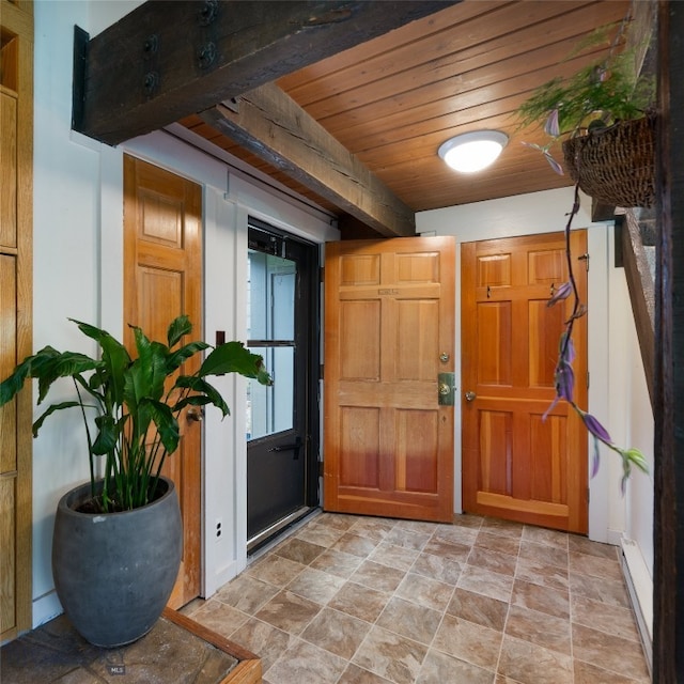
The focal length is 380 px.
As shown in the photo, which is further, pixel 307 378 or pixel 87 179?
pixel 307 378

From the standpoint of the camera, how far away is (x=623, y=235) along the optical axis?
2291 mm

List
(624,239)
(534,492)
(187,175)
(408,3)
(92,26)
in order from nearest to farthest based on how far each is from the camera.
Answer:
1. (408,3)
2. (92,26)
3. (187,175)
4. (624,239)
5. (534,492)

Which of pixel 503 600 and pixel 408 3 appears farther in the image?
pixel 503 600

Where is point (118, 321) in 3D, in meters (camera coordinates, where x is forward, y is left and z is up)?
(1.57, 0.93, 0.09)

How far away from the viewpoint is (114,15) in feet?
4.58

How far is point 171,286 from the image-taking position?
71.7 inches

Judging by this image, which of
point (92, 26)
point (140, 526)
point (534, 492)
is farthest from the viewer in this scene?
point (534, 492)

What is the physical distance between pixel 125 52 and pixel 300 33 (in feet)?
2.48

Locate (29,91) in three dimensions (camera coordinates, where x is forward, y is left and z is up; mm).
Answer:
(1291, 1069, 857)

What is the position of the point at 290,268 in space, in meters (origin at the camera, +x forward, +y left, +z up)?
(2.95, 0.41, 0.57)

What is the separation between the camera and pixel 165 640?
49.6 inches

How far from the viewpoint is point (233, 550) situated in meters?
2.15

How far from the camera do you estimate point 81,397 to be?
1455mm

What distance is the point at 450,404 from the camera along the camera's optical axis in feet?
8.95

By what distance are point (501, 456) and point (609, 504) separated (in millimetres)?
702

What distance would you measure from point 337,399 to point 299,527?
96cm

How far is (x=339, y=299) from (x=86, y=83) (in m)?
1.92

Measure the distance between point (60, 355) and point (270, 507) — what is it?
196 centimetres

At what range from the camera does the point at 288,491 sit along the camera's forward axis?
2.87 metres

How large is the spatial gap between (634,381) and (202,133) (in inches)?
111

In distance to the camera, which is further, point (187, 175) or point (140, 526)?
point (187, 175)

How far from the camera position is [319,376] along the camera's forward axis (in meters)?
3.04
